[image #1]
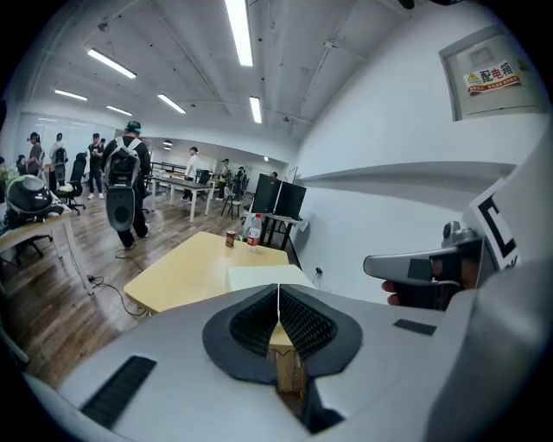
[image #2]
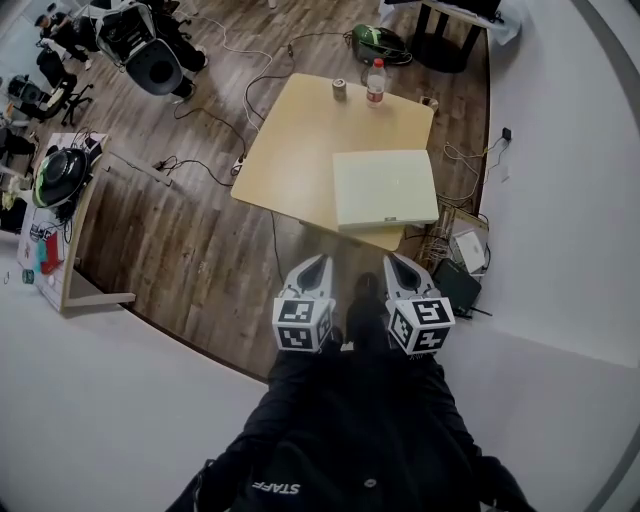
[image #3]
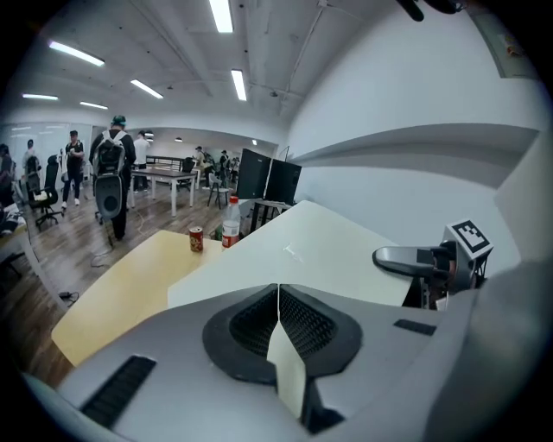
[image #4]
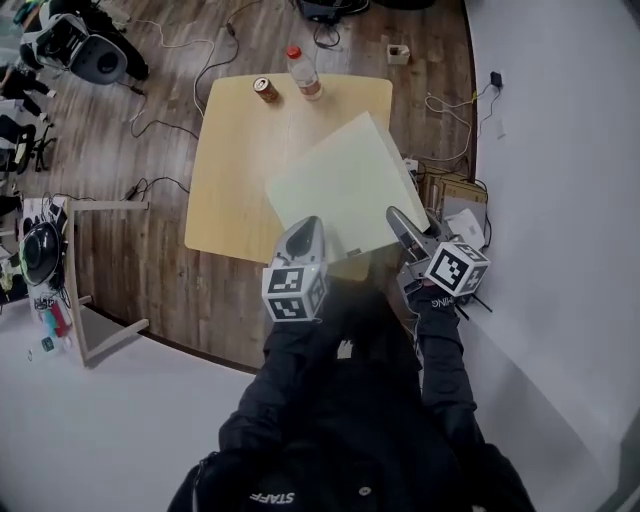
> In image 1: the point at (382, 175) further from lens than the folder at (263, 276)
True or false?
True
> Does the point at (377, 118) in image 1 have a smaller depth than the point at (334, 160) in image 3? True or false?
True
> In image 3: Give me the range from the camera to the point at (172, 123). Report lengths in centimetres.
308.8
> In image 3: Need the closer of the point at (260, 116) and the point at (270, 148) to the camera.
point at (260, 116)
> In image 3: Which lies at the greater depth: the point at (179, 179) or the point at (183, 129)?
point at (183, 129)
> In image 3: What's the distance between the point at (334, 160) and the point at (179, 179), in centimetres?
242.6
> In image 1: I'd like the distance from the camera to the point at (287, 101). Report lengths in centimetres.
244.9
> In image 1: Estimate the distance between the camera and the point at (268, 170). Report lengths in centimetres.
486.1
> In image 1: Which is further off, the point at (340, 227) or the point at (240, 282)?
point at (340, 227)
